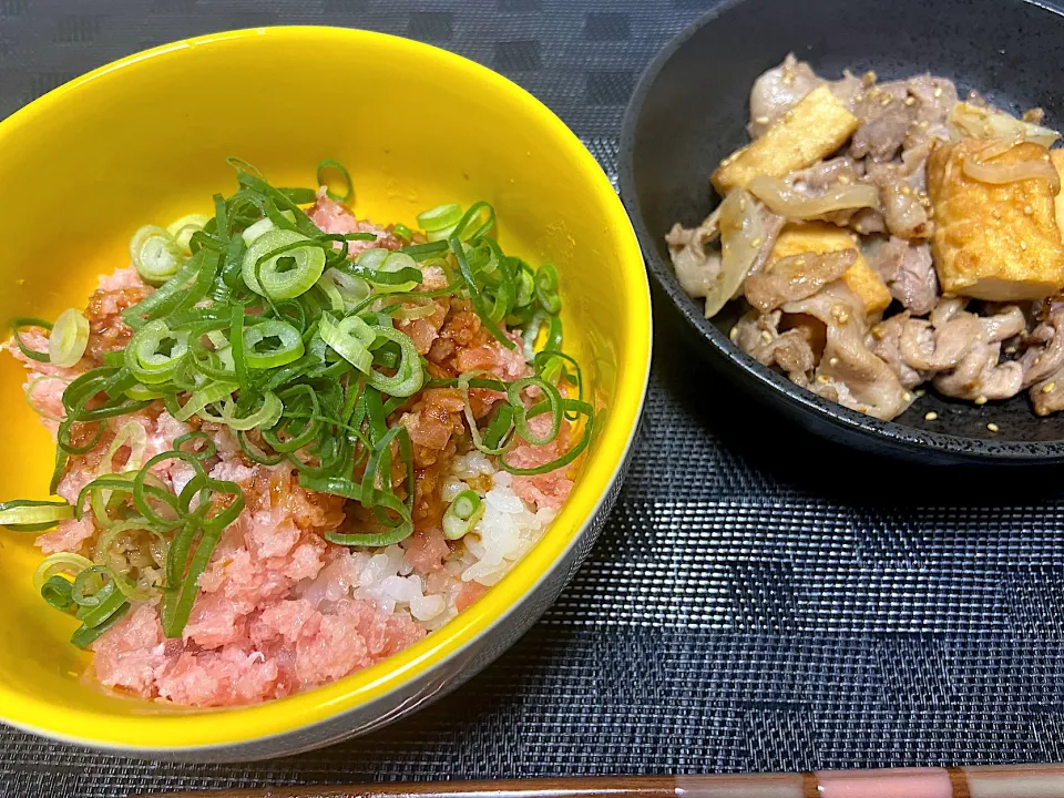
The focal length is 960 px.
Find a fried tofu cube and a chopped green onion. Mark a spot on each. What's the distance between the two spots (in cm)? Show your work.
Fried tofu cube: pixel (790, 142), depth ≈ 25.9 cm
Chopped green onion: pixel (283, 264), depth ≈ 19.2 cm
Offset across the image ≈ 12.7 cm
Depth offset = 25.9 - 19.2 = 6.7 cm
Straight-line distance = sqrt(offset across the image^2 + depth offset^2) = sqrt(12.7^2 + 6.7^2) = 14.4 cm
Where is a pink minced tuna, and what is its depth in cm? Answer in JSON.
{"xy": [283, 528], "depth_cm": 17.7}
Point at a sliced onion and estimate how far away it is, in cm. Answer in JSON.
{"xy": [808, 204], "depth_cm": 24.6}
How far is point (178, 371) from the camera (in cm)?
18.5
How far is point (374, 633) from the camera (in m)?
0.175
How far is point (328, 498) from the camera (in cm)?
18.2
